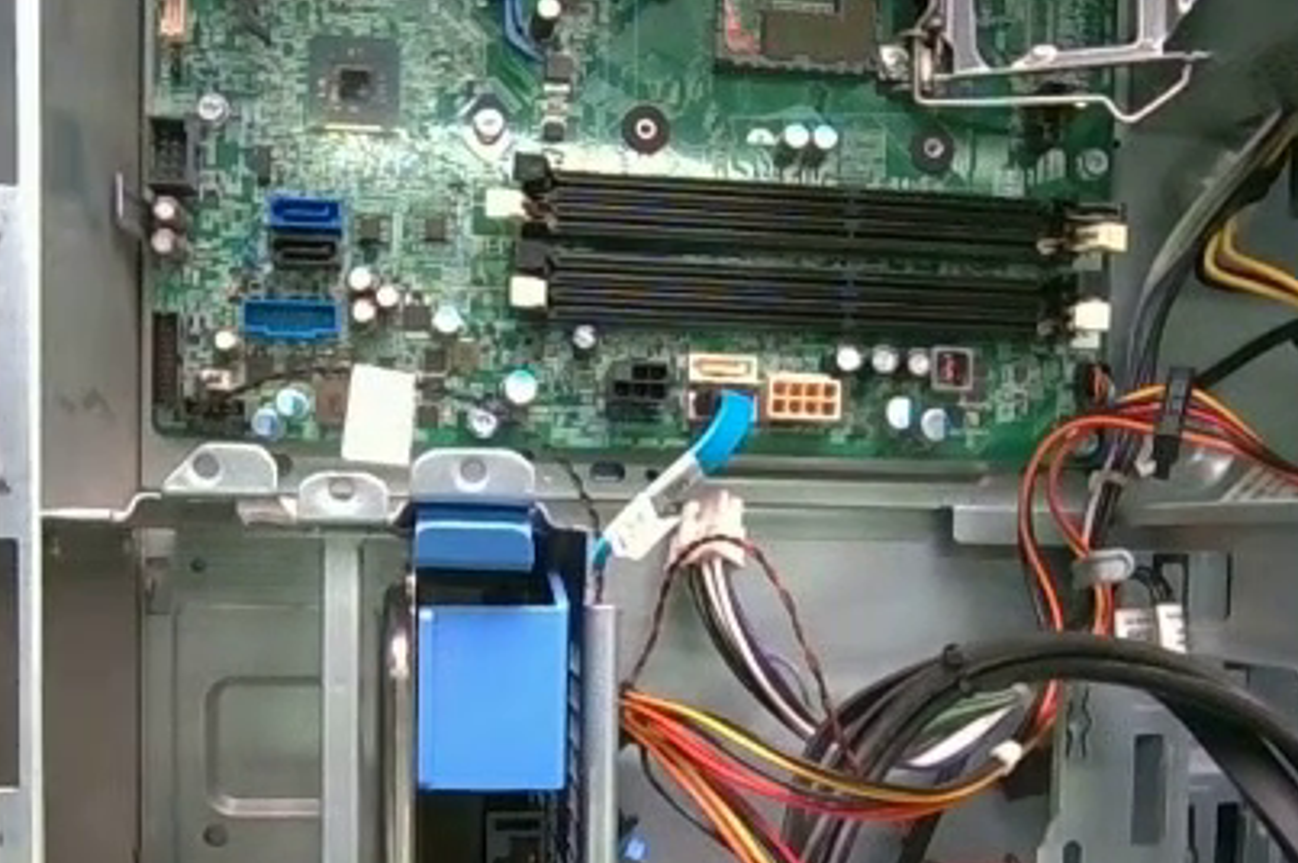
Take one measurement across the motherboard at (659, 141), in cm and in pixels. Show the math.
Physical span ≈ 24.7 cm
Opposite edges: (146, 141), (1112, 141)
Span in the image = 1112 - 146 = 966 px
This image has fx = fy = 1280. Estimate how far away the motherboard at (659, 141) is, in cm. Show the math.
Distance = focal length * physical span / span in the image = 1280 * 24.7 / 966 = 32.7 cm
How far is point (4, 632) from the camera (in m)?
0.164
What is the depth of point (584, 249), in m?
0.317
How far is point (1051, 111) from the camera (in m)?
0.325
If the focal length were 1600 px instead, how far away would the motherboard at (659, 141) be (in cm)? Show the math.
Distance = focal length * physical span / span in the image = 1600 * 24.7 / 966 = 40.9 cm
